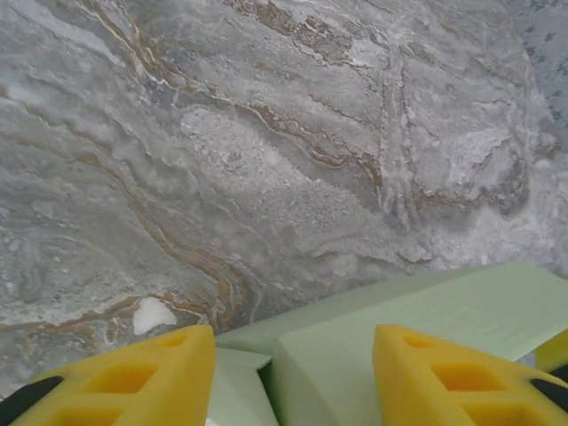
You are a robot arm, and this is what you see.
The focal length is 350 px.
Okay, the spot at pixel 26,157 versus the paper box at 427,311: which one's closer to the camera? Answer in a sentence.
The closer one is the paper box at 427,311.
What's the length of the vector from the paper box at 427,311 to the spot at pixel 246,211? Tell me briefly.
12.6 centimeters or so.
Which one is less deep in the scene, the spot at pixel 1,209 or the spot at pixel 143,137? Answer in a sentence.
The spot at pixel 1,209 is the nearer one.
What's the straight distance from the spot at pixel 1,209 over to the spot at pixel 431,358? Answer in a sentence.
That's roughly 19.2 centimeters.
Along the viewing direction, how far away is the spot at pixel 246,211? Tell me briefly.
Maybe 22.6 centimeters.
Depth reading at the spot at pixel 113,256? Answer in a sentence.
Its depth is about 18.2 centimeters.
If I'm looking through this camera, how far away is the spot at pixel 431,358? Tell me briefly.
7.0 centimeters or so.
What's the distance to the spot at pixel 444,18 from the camera position? Tell me briefly.
42.0 centimeters from the camera.
